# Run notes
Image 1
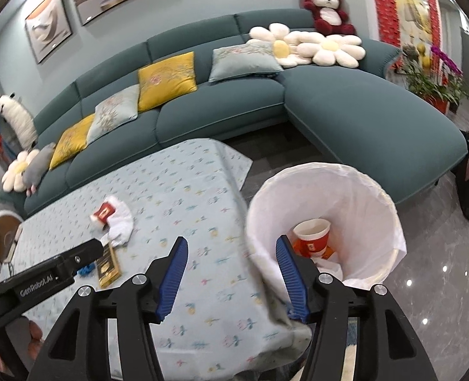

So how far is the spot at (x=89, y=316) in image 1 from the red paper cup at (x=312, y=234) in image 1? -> 44.1 cm.
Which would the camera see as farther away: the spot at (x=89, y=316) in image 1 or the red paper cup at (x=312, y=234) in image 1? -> The red paper cup at (x=312, y=234) in image 1.
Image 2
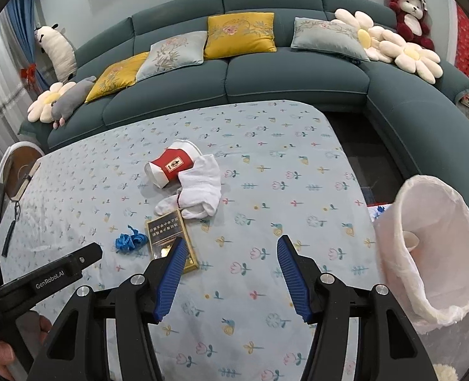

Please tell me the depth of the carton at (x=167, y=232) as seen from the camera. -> 25.2 cm.
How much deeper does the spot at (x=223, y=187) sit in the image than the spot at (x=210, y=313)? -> 11.1 cm.
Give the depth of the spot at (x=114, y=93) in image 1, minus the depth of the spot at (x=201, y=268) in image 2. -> 93.3 cm.
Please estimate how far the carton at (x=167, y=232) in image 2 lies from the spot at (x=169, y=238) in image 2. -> 1.0 cm.
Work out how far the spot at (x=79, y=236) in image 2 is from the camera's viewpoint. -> 28.2 cm.
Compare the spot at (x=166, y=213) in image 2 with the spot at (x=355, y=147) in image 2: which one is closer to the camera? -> The spot at (x=166, y=213) in image 2.
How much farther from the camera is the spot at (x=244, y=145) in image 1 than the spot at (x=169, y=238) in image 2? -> 101.4 cm.
